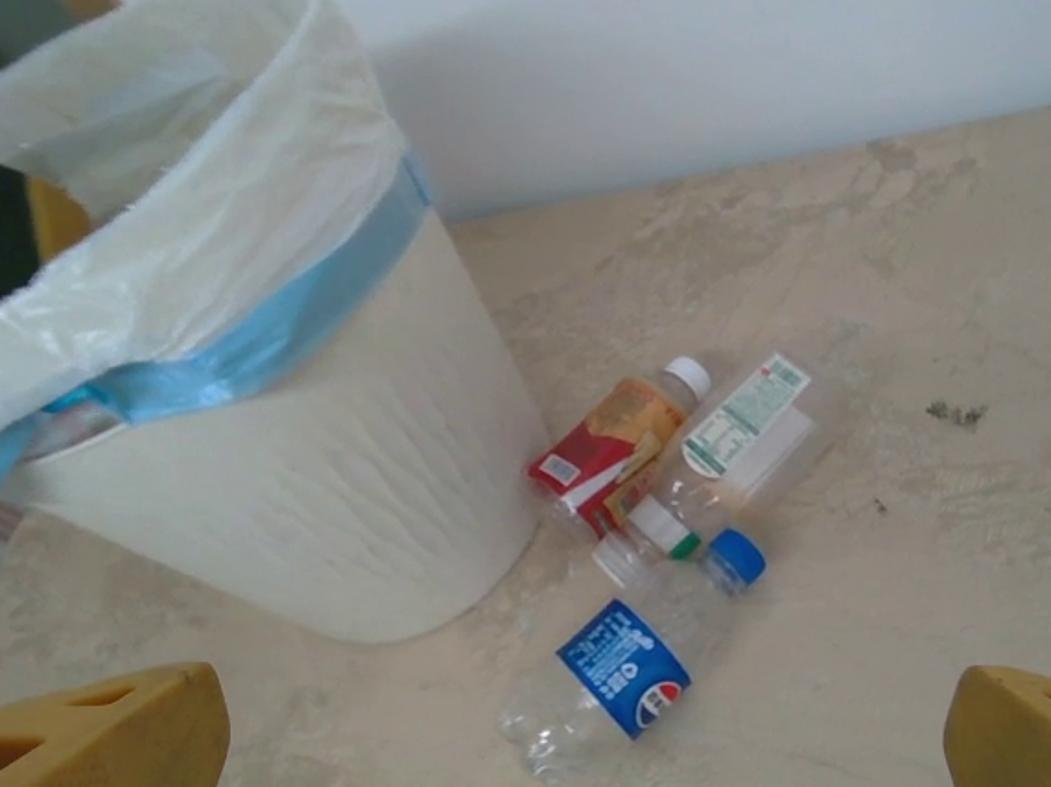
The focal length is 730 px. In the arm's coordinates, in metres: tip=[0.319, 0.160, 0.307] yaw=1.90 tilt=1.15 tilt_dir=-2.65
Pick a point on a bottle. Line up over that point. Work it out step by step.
Bottle: at (627, 668)
Going straight down, the gripper lands: below the picture
Offset right in the picture ≈ -0.064 m
Offset up in the picture ≈ 0.092 m
Picture right, in the arm's axes = (cos(yaw), sin(yaw)) = (cos(1.90), sin(1.90)) = (-0.323, 0.946)
Picture up, in the arm's axes = (-sin(yaw), cos(yaw)) = (-0.946, -0.323)
Move = offset right * picture right + offset up * picture up = -0.064 * (-0.323, 0.946) + 0.092 * (-0.946, -0.323) = (-0.066, -0.090) m
Goal = tip + move = (0.319, 0.160) + (-0.066, -0.090) = (0.253, 0.070) m
Length of the move = sqrt((-0.066)^2 + (-0.090)^2) = 0.112 m
Lined up already (within 0.02 m)? 0.112 >= 0.02, so no
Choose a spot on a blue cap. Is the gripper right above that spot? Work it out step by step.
Blue cap: at (734, 548)
Going straight down, the gripper lands: below the picture
Offset right in the picture ≈ -0.009 m
Offset up in the picture ≈ 0.154 m
Picture right, in the arm's axes = (cos(yaw), sin(yaw)) = (cos(1.90), sin(1.90)) = (-0.323, 0.946)
Picture up, in the arm's axes = (-sin(yaw), cos(yaw)) = (-0.946, -0.323)
Move = offset right * picture right + offset up * picture up = -0.009 * (-0.323, 0.946) + 0.154 * (-0.946, -0.323) = (-0.143, -0.058) m
Goal = tip + move = (0.319, 0.160) + (-0.143, -0.058) = (0.176, 0.102) m
Length of the move = sqrt((-0.143)^2 + (-0.058)^2) = 0.154 m
Lined up (within 0.02 m)? 0.154 >= 0.02, so no
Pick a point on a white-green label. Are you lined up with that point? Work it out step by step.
White-green label: at (725, 434)
Going straight down, the gripper lands: below the picture
Offset right in the picture ≈ -0.003 m
Offset up in the picture ≈ 0.209 m
Picture right, in the arm's axes = (cos(yaw), sin(yaw)) = (cos(1.90), sin(1.90)) = (-0.323, 0.946)
Picture up, in the arm's axes = (-sin(yaw), cos(yaw)) = (-0.946, -0.323)
Move = offset right * picture right + offset up * picture up = -0.003 * (-0.323, 0.946) + 0.209 * (-0.946, -0.323) = (-0.197, -0.070) m
Goal = tip + move = (0.319, 0.160) + (-0.197, -0.070) = (0.122, 0.090) m
Length of the move = sqrt((-0.197)^2 + (-0.070)^2) = 0.209 m
Lined up (within 0.02 m)? 0.209 >= 0.02, so no
